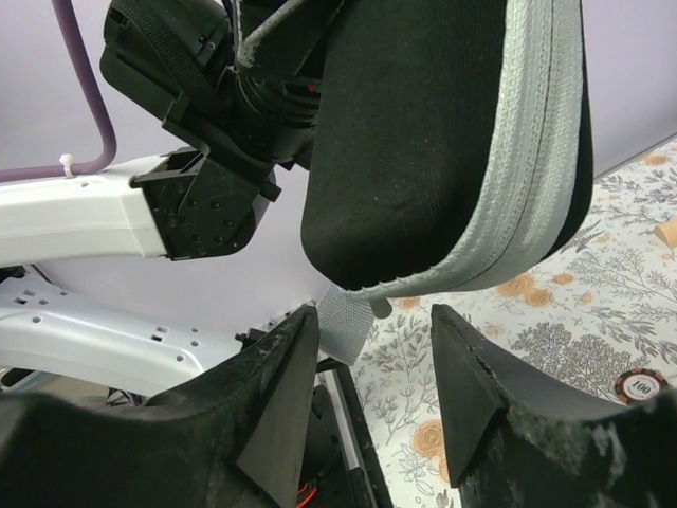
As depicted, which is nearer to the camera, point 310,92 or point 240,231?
point 310,92

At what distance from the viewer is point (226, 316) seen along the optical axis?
2.386ft

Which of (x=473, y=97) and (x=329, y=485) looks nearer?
(x=473, y=97)

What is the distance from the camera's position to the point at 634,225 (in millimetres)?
521

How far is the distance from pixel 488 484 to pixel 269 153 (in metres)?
0.24

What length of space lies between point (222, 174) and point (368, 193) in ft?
0.59

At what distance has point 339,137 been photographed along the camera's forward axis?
0.415 ft

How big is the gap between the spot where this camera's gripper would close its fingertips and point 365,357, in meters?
0.43

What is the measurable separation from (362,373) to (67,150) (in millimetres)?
457

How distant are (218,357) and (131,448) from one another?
351 millimetres

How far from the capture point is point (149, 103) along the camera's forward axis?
27.0cm

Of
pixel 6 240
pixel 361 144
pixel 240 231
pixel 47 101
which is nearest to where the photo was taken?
pixel 361 144

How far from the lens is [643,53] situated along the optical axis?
2.181ft

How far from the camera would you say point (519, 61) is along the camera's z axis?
0.08 m

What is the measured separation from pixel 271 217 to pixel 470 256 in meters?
0.60

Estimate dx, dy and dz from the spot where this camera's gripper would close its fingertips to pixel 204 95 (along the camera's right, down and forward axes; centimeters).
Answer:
(-8.4, -10.7, 10.9)

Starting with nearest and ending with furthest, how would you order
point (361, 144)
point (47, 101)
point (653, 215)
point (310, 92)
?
1. point (361, 144)
2. point (310, 92)
3. point (653, 215)
4. point (47, 101)

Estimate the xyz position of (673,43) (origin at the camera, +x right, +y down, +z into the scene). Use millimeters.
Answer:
(520, -327, 667)

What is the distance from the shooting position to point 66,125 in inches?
23.05

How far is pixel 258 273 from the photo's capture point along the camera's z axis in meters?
0.71

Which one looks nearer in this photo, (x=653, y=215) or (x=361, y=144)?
(x=361, y=144)

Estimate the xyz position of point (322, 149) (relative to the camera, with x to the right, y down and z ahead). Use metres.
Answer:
(-0.004, -0.030, 0.134)

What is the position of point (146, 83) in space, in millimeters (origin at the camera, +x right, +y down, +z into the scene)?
(-106, -95, 263)

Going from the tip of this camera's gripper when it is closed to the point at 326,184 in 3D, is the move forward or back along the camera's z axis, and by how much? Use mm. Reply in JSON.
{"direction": "back", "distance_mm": 22}

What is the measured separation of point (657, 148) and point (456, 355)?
71.5 cm

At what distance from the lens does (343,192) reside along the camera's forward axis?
0.12 metres

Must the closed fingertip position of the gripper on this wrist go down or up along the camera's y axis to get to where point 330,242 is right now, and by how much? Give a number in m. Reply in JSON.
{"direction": "up", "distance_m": 0.023}
